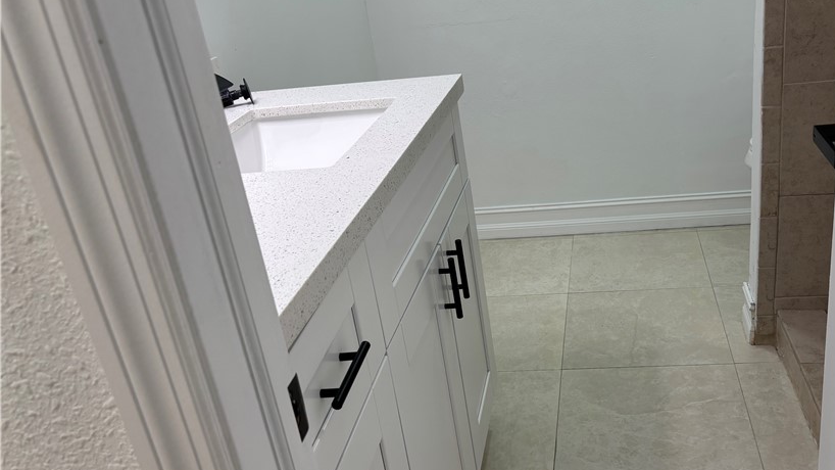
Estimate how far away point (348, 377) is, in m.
0.917
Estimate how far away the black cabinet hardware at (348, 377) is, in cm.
92.2
